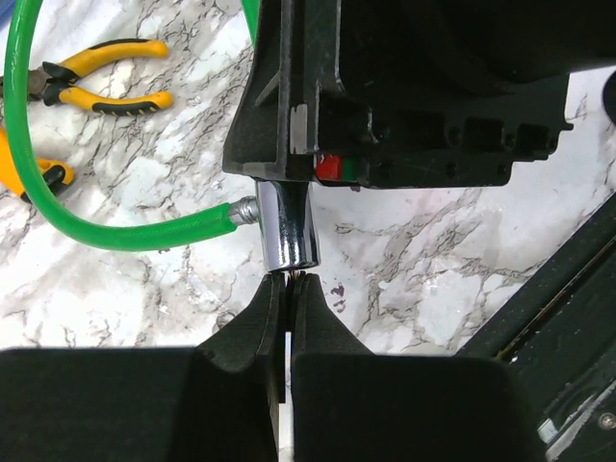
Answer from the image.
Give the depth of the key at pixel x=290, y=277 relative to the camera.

13 centimetres

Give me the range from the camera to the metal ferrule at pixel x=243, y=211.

15 centimetres

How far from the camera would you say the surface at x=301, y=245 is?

13 centimetres

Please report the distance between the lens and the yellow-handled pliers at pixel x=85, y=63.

28 centimetres

